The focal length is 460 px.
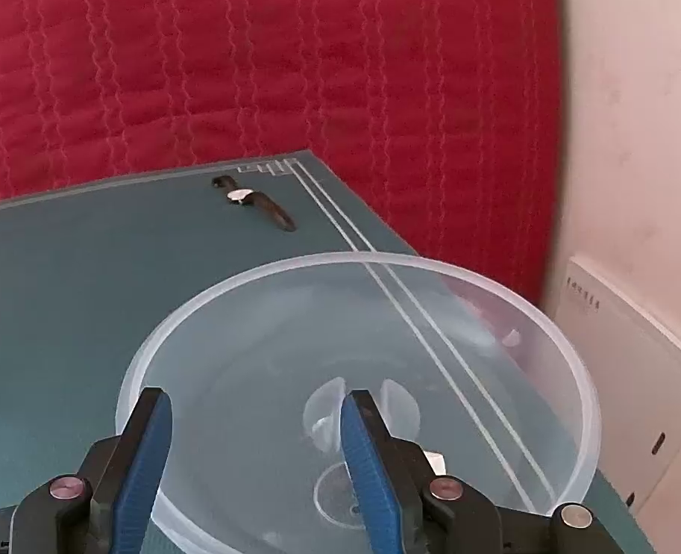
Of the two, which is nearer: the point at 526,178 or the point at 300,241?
the point at 300,241

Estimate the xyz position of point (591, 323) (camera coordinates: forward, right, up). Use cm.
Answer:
(79.7, 49.1, -8.7)

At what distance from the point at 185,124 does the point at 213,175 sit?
0.342 ft

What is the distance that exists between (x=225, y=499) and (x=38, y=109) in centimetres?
63.2

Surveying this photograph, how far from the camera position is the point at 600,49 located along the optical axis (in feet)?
2.126

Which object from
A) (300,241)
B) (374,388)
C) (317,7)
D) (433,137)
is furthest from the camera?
(433,137)

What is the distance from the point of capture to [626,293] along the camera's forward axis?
0.709 metres

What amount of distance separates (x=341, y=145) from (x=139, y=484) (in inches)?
25.51

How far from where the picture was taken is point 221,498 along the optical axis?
174mm

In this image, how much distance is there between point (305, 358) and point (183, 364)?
7.0cm

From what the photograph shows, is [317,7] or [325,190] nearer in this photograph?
[325,190]

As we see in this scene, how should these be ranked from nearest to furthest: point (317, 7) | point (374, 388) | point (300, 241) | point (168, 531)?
point (168, 531), point (374, 388), point (300, 241), point (317, 7)

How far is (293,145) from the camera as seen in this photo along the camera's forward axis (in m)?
0.661

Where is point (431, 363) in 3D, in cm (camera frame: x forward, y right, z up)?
(25.6, 5.3, -4.8)

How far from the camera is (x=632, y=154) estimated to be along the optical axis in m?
0.645

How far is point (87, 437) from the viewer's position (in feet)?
0.639

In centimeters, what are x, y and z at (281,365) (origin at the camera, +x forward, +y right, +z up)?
(25.5, -3.2, -5.0)

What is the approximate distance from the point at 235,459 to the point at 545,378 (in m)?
0.156

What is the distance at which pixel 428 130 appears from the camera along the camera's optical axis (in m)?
0.702

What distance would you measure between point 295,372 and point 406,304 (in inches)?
3.34

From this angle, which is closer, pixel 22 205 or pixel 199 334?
pixel 199 334

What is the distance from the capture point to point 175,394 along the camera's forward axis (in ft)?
0.724

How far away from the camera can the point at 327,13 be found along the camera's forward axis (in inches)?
23.23
